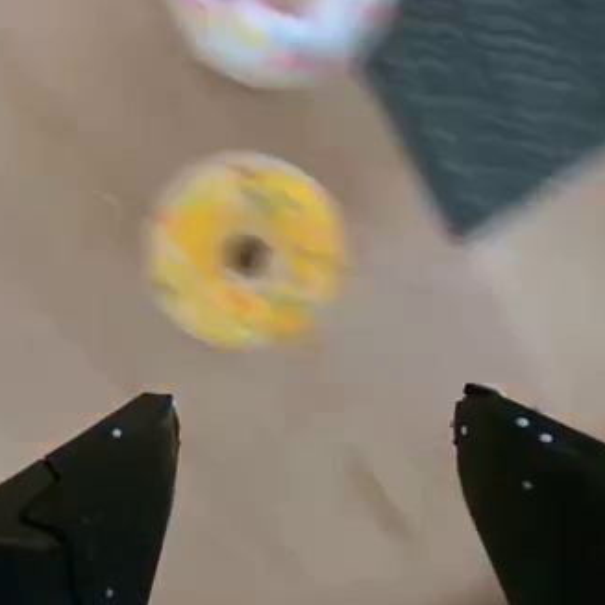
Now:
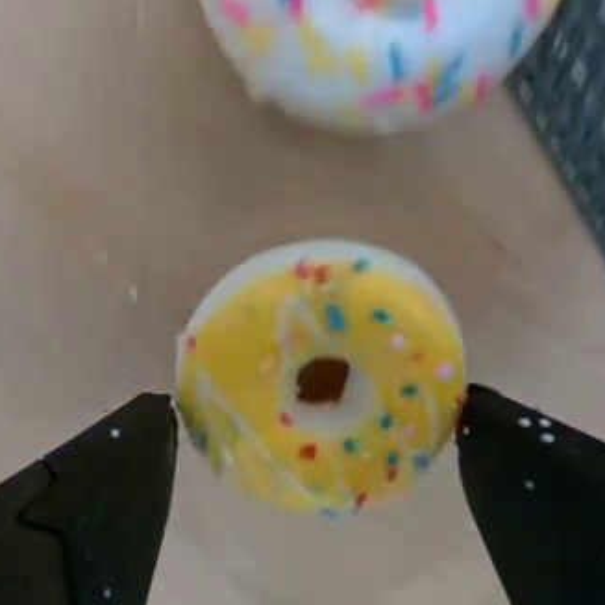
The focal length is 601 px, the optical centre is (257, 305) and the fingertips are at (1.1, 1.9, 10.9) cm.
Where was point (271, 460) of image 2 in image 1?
[221, 306]
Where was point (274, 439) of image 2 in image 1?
[222, 291]
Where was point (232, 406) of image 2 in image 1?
[192, 267]
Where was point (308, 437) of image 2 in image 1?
[244, 290]
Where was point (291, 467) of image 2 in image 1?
[234, 311]
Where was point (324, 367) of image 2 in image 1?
[252, 243]
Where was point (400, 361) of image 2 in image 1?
[302, 241]
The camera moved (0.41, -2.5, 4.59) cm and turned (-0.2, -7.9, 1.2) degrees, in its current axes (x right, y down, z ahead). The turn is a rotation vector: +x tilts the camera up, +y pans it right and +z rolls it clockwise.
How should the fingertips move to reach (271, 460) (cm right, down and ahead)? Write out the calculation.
In image 1: (221, 306)
Lens distortion: small
With the camera's turn undone = (221, 306) rotated by (0.2, 7.9, -1.2) degrees = (304, 304)
Shift in y = 304 - 460 = -156 px
Pixels from centre = 304 - 305 = -1 px
Depth = (focal length · move down - pixels from centre · move ahead) / shift = (601 · (-2.5) - (-1) · 4.59) / (-156) = (-1502.5 - (-4.59)) / (-156) = -1497.91 / (-156) = 9.6 cm
Right of the camera = (x - centre x) · depth / focal length = (271 - 257) · 9.6 / 601 = 0.2 cm
Down from the camera = (y - centre y) · depth / focal length = (460 - 305) · 9.6 / 601 = 2.5 cm
From the fingertips = (right, down, depth) - fingertips = (0.2, 2.5, 9.6) - (1.1, 1.9, 10.9) = (-0.9, 0.6, -1.3) cm
If I closed now, would that point be between the fingertips? yes
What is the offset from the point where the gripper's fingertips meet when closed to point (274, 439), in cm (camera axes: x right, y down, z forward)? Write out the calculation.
In image 1: (222, 291)
Lens distortion: small
With the camera's turn undone = (222, 291) rotated by (0.2, 7.9, -1.2) degrees = (305, 289)
Shift in y = 289 - 439 = -150 px
Pixels from centre = 289 - 305 = -16 px
Depth = (focal length · move down - pixels from centre · move ahead) / shift = (601 · (-2.5) - (-16) · 4.59) / (-150) = (-1502.5 - (-73.44)) / (-150) = -1429.06 / (-150) = 9.5 cm
Right of the camera = (x - centre x) · depth / focal length = (274 - 257) · 9.5 / 601 = 0.3 cm
Down from the camera = (y - centre y) · depth / focal length = (439 - 305) · 9.5 / 601 = 2.1 cm
From the fingertips = (right, down, depth) - fingertips = (0.3, 2.1, 9.5) - (1.1, 1.9, 10.9) = (-0.8, 0.2, -1.4) cm
If I closed now, would that point be between the fingertips? yes
